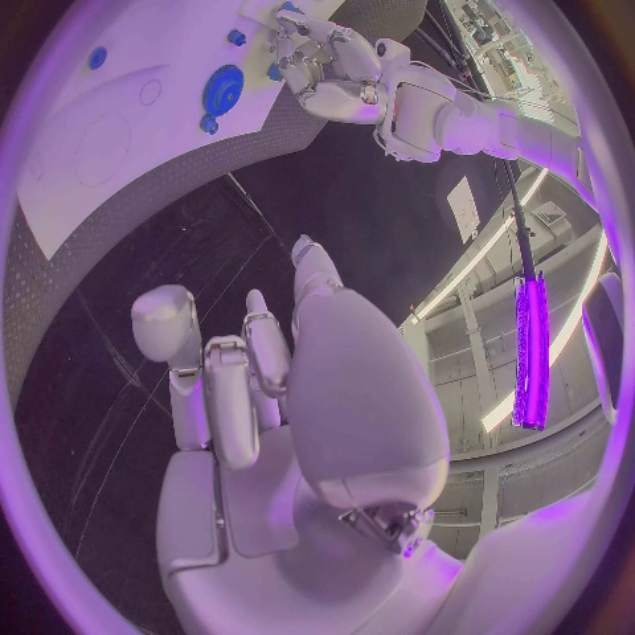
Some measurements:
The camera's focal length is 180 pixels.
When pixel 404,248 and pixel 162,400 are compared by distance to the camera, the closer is pixel 162,400.
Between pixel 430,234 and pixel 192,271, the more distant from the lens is pixel 430,234.
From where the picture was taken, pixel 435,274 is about 39.0 inches away.
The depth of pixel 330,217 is 36.0 inches.
